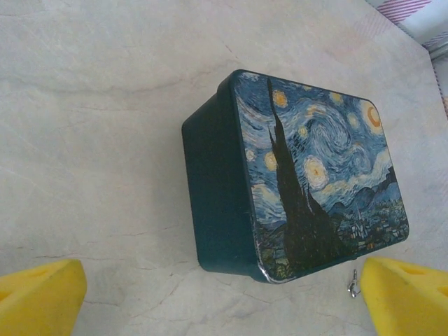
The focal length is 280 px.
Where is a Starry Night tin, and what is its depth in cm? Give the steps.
Location: (296, 196)
Edges: (258, 73), (311, 272)
Apparent size = √((311 - 258)² + (272 - 73)²) = 206 px
Physical size ≈ 12.7 cm
Depth = focal length × physical size / apparent size = 280 × 12.7 / 206 = 17.3 cm
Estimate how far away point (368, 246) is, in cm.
19.7
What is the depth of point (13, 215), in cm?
15.2
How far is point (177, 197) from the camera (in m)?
0.208
